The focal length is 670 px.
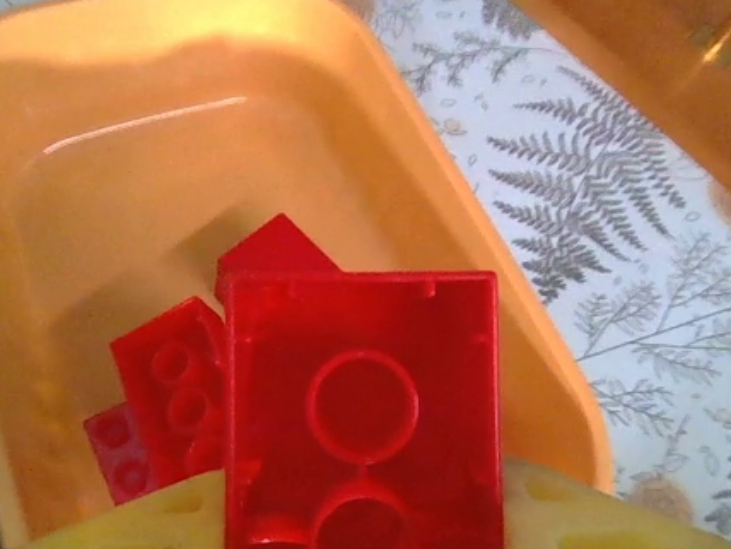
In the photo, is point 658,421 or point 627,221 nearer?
point 658,421

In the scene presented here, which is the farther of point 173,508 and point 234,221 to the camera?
point 234,221

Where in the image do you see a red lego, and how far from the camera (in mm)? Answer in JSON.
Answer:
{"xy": [364, 462], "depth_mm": 72}

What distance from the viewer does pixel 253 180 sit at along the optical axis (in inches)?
11.36

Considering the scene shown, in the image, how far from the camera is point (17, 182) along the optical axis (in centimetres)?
25.8

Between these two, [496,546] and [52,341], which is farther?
[52,341]

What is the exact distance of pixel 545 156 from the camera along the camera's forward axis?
0.33 m

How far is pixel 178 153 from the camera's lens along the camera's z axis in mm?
285

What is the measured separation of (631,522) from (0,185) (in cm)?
25.1

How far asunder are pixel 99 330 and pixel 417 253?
0.12m

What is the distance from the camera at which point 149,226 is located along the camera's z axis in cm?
26.8

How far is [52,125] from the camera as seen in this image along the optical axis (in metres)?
0.26

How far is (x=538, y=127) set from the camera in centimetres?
34.2

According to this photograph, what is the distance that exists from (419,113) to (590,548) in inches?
7.51

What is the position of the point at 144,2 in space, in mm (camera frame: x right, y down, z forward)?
(-84, -103, 246)

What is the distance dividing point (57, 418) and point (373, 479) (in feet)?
0.60

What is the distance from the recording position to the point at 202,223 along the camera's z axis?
0.27m

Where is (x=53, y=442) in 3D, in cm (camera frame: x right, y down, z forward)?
(-10.1, 5.4, 21.3)
